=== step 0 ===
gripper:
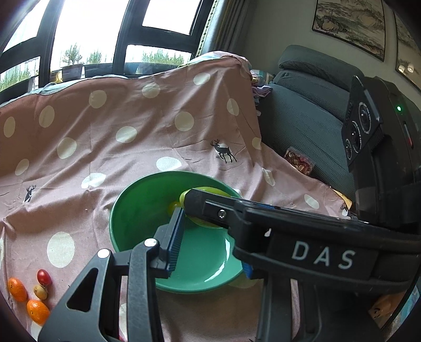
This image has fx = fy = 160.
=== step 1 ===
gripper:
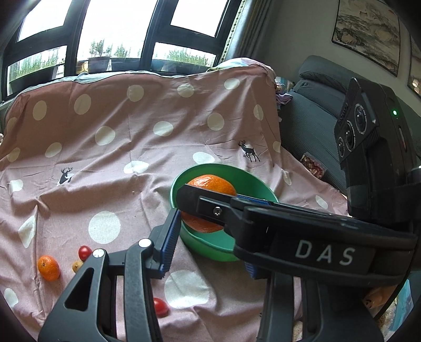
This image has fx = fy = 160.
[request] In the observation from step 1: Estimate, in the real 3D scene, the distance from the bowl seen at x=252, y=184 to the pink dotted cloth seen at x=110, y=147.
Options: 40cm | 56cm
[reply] 40cm
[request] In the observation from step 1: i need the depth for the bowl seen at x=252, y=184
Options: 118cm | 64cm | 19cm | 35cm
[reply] 35cm
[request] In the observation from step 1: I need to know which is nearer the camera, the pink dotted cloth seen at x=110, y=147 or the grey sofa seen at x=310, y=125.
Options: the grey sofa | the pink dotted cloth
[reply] the pink dotted cloth
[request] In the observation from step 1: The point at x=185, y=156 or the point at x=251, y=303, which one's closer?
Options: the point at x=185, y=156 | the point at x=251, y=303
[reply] the point at x=251, y=303
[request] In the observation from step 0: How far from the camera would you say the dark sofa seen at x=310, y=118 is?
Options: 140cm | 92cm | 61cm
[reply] 61cm
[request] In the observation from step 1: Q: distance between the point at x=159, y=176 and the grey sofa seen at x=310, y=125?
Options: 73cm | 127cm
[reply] 73cm
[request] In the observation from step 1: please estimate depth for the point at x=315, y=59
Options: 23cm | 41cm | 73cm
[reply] 73cm
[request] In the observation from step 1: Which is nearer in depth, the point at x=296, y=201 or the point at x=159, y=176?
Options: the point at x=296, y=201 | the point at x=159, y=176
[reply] the point at x=159, y=176
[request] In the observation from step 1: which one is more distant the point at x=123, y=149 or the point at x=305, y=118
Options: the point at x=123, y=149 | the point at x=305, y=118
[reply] the point at x=305, y=118
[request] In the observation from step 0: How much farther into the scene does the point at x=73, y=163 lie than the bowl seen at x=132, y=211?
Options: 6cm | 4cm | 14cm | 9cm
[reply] 6cm
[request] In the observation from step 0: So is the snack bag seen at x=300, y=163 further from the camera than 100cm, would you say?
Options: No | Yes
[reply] No
